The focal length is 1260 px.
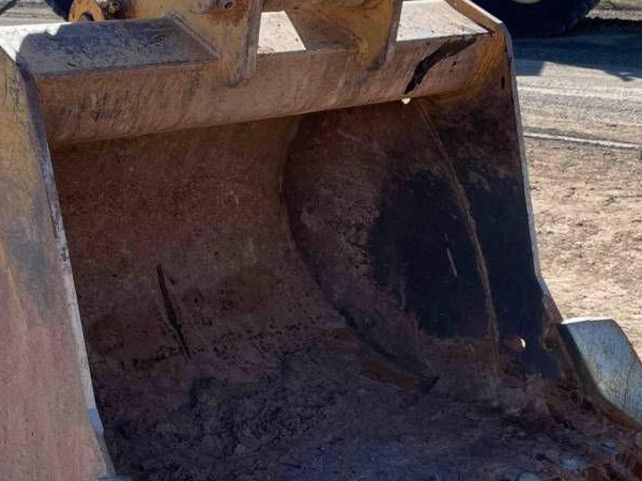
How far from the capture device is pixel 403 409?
10.1 ft

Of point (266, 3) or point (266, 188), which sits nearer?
point (266, 3)

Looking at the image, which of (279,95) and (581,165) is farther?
(581,165)

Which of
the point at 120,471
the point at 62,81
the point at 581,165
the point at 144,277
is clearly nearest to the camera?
the point at 62,81

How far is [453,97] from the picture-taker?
3.14 m

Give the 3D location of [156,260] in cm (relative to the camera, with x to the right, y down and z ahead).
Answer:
(-42, 5, 325)

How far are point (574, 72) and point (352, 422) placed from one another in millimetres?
7277

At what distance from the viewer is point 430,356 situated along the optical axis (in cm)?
323

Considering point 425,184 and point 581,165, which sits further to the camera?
point 581,165

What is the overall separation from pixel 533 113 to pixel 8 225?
6.21 meters

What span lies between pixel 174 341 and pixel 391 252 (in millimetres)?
619

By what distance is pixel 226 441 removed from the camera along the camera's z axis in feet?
9.54

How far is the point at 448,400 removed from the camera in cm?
310

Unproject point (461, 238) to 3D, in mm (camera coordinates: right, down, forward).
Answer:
(354, -3, 3199)

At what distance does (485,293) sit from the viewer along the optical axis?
3150mm

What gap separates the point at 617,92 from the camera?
29.1ft

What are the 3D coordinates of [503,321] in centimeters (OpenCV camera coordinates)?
(45, 20, 310)

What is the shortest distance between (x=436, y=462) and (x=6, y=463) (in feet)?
3.11

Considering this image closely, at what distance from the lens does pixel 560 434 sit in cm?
291

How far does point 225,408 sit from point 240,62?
948mm

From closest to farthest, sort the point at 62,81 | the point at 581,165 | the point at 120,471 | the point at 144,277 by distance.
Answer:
the point at 62,81
the point at 120,471
the point at 144,277
the point at 581,165

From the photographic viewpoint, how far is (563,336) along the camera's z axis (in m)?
2.96

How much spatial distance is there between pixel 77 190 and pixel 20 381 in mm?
791
